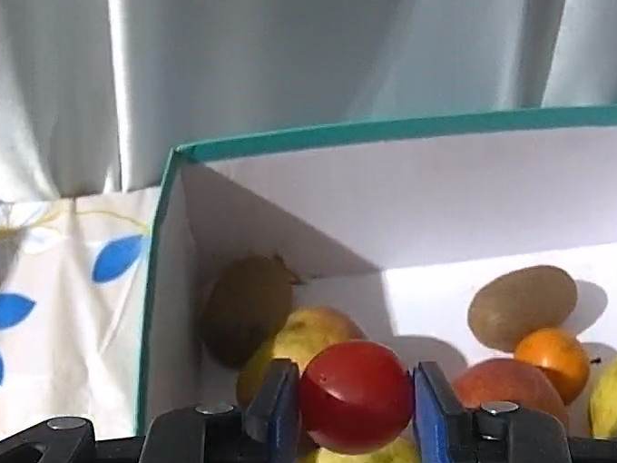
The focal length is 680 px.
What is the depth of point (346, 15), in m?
0.469
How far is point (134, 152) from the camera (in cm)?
47.8
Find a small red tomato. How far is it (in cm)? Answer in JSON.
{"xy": [357, 399], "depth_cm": 13.7}
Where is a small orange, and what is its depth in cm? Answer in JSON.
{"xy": [553, 350], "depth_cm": 32.2}
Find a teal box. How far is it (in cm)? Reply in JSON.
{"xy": [392, 219], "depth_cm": 39.9}
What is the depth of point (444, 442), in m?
0.107
